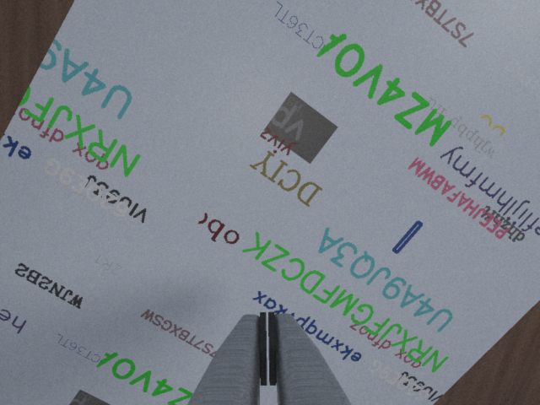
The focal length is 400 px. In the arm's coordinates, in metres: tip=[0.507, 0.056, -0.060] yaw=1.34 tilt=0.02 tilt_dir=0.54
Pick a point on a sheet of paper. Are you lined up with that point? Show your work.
Sheet of paper: at (269, 193)
Spot straight below the gripper: (265, 271)
Offset right in the image ≈ 0.001 m
Offset up in the image ≈ 0.033 m
Image right, in the arm's axes = (cos(yaw), sin(yaw)) = (cos(1.34), sin(1.34)) = (0.229, 0.973)
Image up, in the arm's axes = (-sin(yaw), cos(yaw)) = (-0.973, 0.229)
Move = offset right · image right + offset up · image up = 0.001 · (0.229, 0.973) + 0.033 · (-0.973, 0.229) = (-0.032, 0.009) m
New position = tip + move = (0.507, 0.056) + (-0.032, 0.009) = (0.475, 0.065) m
Distance to move = √((-0.032)² + 0.009²) = 0.033 m
Lined up (within 0.02 m)? 0.033 ≥ 0.02, so no
